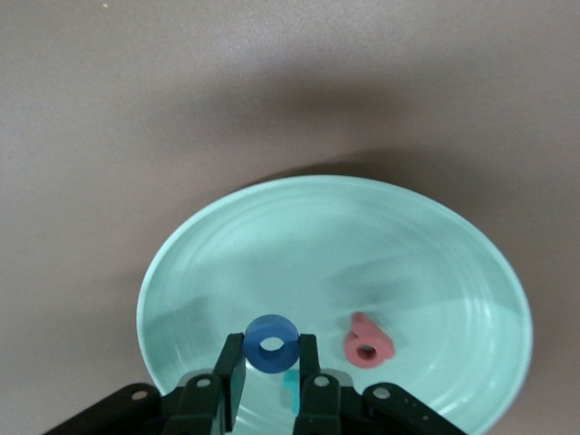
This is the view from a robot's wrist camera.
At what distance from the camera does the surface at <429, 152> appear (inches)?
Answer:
Roughly 6.2 inches from the viewpoint.
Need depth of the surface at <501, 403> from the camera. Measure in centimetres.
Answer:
Its depth is about 18.0 centimetres.
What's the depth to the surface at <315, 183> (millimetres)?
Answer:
It's about 143 millimetres away.
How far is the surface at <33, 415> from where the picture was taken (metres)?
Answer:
The camera is 0.258 metres from the surface at <33, 415>.
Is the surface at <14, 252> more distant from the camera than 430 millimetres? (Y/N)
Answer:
N
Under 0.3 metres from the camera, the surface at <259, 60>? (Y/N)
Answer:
Y
